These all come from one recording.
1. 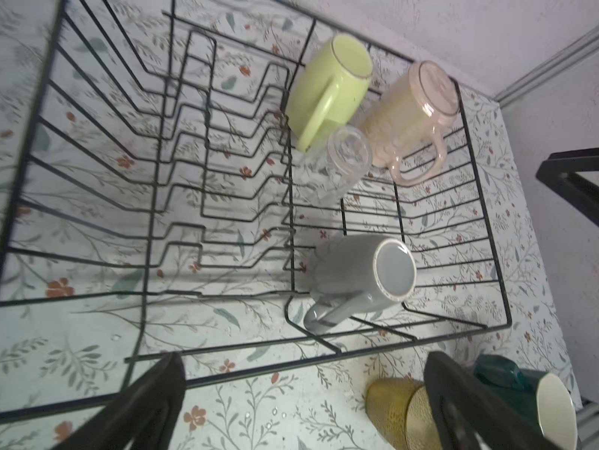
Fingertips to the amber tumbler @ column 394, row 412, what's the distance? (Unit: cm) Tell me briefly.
My estimate: 23.0 centimeters.
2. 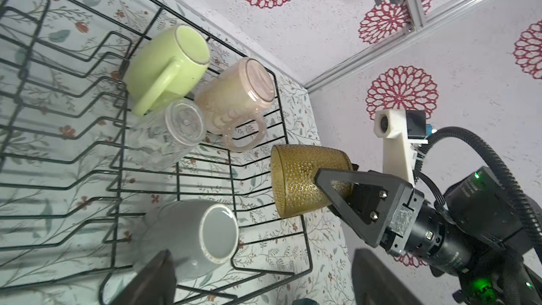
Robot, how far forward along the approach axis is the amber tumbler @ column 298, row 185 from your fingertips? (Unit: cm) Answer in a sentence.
It's 12.5 centimeters.
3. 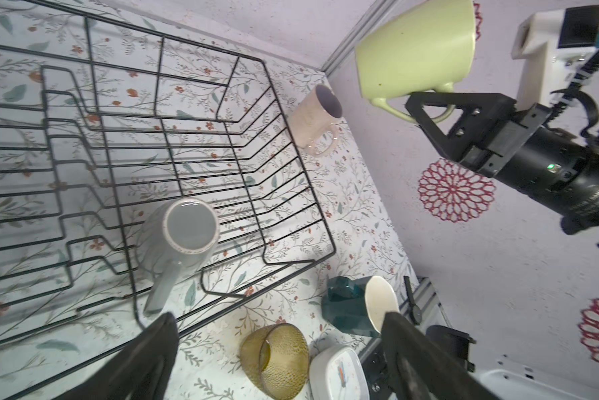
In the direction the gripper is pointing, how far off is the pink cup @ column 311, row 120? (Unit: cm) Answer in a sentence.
It's 43.6 centimeters.
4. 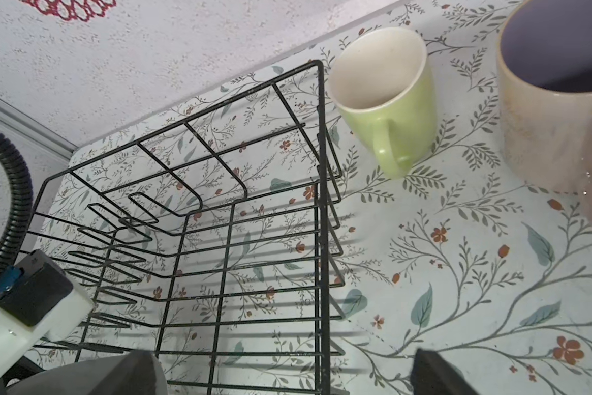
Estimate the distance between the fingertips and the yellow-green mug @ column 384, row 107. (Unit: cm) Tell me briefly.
Around 20.7 centimeters, I'd say.
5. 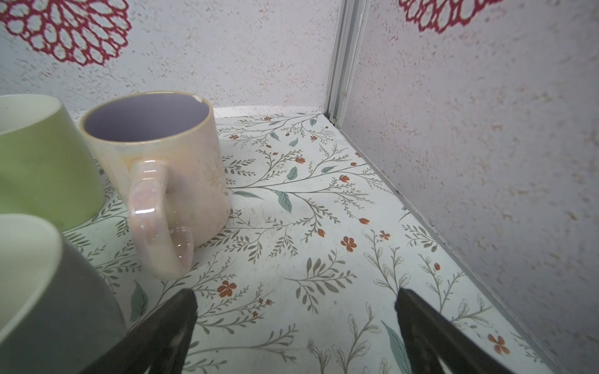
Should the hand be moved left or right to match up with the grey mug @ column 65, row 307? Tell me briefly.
Left, judging by the image.
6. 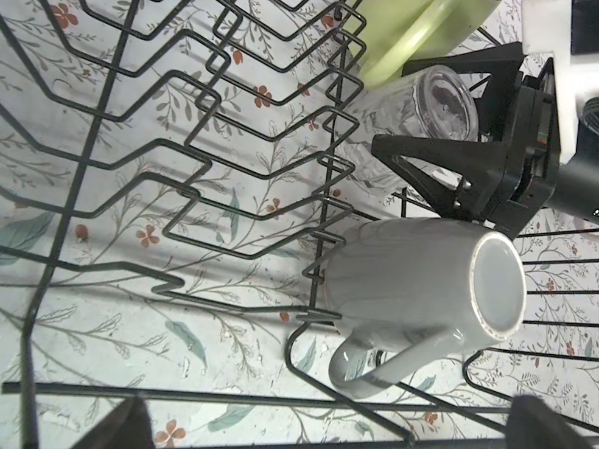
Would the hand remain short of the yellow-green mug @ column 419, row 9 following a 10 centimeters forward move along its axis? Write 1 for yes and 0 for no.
1
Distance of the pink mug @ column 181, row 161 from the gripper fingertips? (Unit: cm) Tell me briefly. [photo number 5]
About 11.6 centimeters from the pink mug @ column 181, row 161.
